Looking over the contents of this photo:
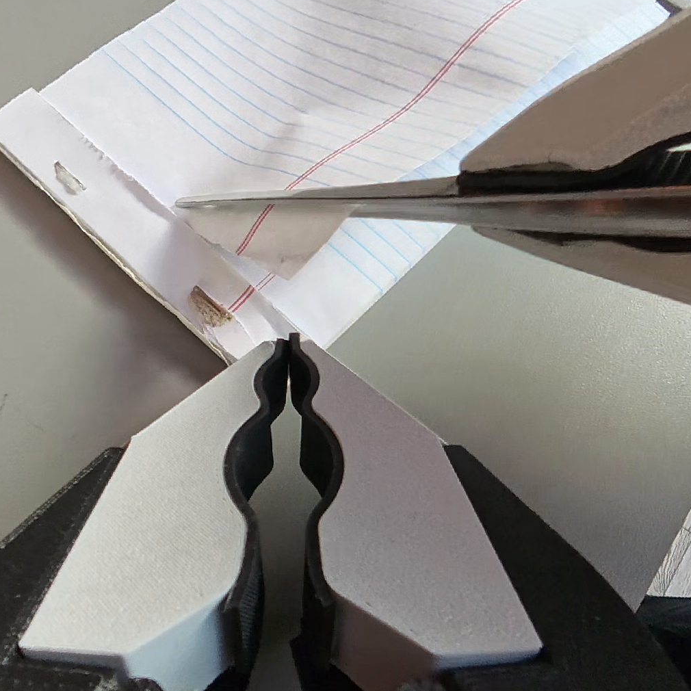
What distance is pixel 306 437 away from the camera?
0.347ft

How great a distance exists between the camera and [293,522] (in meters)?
0.14

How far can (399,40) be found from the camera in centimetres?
20.8

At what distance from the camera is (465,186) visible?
0.372 ft

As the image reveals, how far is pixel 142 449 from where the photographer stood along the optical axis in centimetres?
9.1

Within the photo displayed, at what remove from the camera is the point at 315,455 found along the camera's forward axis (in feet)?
0.34

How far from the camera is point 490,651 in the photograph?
0.208ft

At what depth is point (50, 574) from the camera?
0.222 ft

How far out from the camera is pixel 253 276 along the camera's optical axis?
0.17 m

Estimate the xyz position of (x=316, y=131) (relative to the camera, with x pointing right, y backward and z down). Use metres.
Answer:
(-0.011, -0.189, -0.069)
